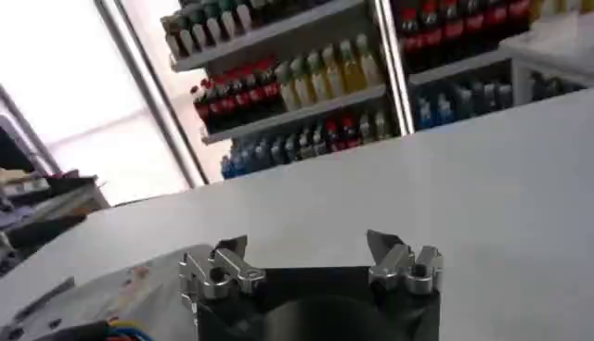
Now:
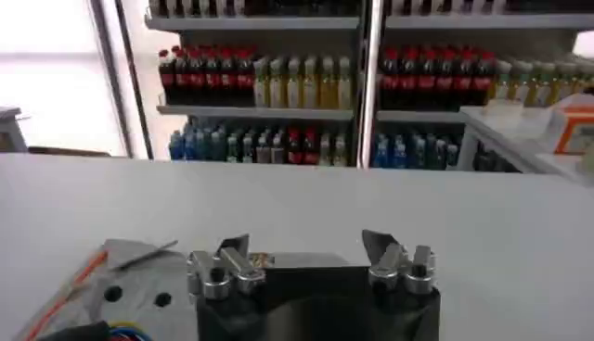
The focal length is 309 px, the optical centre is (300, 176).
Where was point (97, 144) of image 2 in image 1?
[165, 187]
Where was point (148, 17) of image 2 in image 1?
[173, 62]
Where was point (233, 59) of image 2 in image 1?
[255, 74]
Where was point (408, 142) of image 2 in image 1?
[453, 97]
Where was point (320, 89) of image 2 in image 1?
[344, 74]
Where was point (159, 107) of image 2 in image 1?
[203, 139]
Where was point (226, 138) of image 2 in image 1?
[270, 149]
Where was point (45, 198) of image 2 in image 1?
[124, 242]
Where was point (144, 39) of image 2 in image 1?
[176, 83]
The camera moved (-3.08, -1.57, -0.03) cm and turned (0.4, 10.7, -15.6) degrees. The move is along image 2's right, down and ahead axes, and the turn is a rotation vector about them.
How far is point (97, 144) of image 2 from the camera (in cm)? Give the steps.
In image 1: (165, 187)
Lens distortion: small
Corrected for the turn = (165, 187) rotated by (-0.4, -10.7, 15.6) degrees = (92, 141)
Disparity in x = 92 - 97 = -5 px, too small to triangulate
Depth ≈ 229.8 cm
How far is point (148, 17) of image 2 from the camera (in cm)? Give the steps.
In image 1: (173, 62)
Lens distortion: small
Corrected for the turn = (173, 62) rotated by (-0.4, -10.7, 15.6) degrees = (140, 13)
Disparity in x = 140 - 148 = -8 px, too small to triangulate
Depth ≈ 130.6 cm
